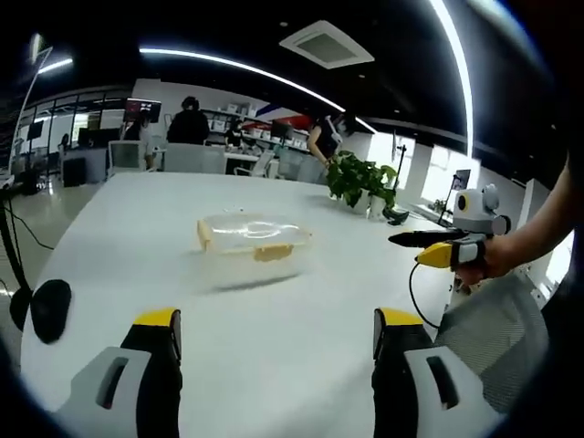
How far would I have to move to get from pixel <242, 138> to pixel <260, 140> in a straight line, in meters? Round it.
Just about 0.73 m.

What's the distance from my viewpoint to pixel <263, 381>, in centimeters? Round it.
I'd say 14 cm.

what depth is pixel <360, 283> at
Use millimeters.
It's roughly 349 mm from the lens.

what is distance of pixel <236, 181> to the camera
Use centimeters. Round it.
I'd estimate 99 cm.

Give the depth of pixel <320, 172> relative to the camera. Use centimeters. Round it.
About 168 cm.

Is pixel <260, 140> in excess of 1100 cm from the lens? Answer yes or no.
No.

